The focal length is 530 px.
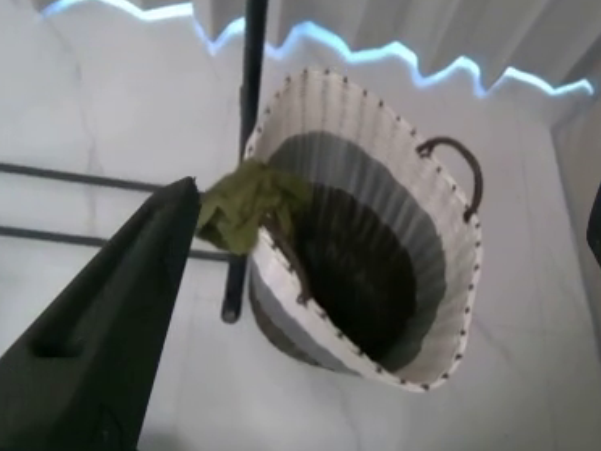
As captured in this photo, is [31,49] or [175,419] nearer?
[175,419]

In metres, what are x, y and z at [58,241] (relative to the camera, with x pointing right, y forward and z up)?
(-0.506, 1.166, -0.033)

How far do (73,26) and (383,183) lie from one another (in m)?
0.928

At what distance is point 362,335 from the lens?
107.6 centimetres

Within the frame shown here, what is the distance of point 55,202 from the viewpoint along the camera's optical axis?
3.930 ft

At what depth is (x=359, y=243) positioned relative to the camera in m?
1.160

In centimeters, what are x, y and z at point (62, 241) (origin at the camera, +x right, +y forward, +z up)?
(-49.9, 116.4, -3.3)

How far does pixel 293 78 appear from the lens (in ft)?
2.831

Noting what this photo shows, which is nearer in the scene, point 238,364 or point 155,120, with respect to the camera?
point 238,364

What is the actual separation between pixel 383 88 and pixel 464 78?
0.833 ft

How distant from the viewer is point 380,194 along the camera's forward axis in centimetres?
104.6

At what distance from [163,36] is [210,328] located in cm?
78.3

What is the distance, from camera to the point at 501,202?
1334 millimetres

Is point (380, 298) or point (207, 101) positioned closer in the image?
point (380, 298)

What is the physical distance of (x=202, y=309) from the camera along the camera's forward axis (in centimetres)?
114.7

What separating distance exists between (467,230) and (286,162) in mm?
371

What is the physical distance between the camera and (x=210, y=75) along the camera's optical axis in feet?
4.531

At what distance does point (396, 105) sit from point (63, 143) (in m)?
0.831

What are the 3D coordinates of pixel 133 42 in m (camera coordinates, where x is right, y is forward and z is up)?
(-0.427, 1.386, 0.472)

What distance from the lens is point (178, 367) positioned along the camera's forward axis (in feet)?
3.609

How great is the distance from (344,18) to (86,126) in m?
0.700
